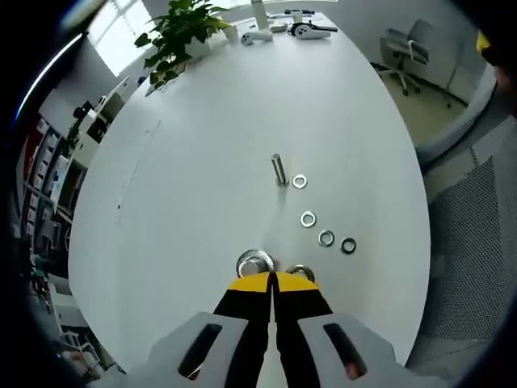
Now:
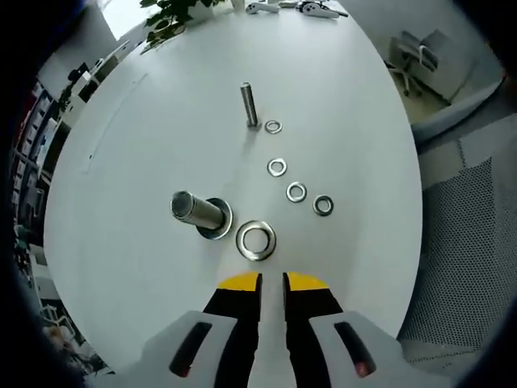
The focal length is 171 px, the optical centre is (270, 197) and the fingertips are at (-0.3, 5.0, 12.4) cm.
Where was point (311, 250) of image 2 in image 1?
[342, 282]
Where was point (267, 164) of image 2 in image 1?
[299, 218]
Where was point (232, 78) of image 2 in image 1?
[244, 121]
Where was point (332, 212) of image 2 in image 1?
[355, 250]
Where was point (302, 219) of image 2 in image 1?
[333, 259]
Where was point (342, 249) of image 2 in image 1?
[366, 277]
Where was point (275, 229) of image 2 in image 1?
[313, 272]
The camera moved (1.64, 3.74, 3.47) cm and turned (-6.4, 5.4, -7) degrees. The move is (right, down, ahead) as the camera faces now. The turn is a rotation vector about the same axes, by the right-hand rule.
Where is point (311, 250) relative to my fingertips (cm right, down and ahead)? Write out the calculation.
Same point in image 1: (342, 282)
Lens distortion: too large to triangulate
Estimated depth ≈ 14.4 cm
Right of the camera ≈ 3.6 cm
Down from the camera ≈ 4.7 cm
Offset = (right, down, depth) − fingertips = (3.6, 4.7, 14.4) − (-0.3, 5.0, 12.4) = (3.9, -0.3, 2.0) cm
Is that point where the fingertips would close? no
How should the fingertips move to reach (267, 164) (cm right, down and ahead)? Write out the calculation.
Same point in image 1: (299, 218)
Lens distortion: small
With the camera's turn undone = (299, 218) rotated by (6.4, -5.4, 7) degrees = (281, 201)
Disparity in y = 201 − 164 = 37 px
Pixels from centre = 201 − 197 = 4 px
Depth = (focal length × move down − pixels from centre × move ahead) / disparity = (171 × 3.74 − 4 × 3.47) / 37 = (639.54 − 13.88) / 37 = 625.66 / 37 = 16.9 cm
Right of the camera = (x − centre x) × depth / focal length = (267 − 270) × 16.9 / 171 = -0.3 cm
Down from the camera = (y − centre y) × depth / focal length = (164 − 197) × 16.9 / 171 = -3.3 cm
Offset = (right, down, depth) − fingertips = (-0.3, -3.3, 16.9) − (-0.3, 5.0, 12.4) = (0.0, -8.3, 4.5) cm
Is that point where the fingertips would close? no
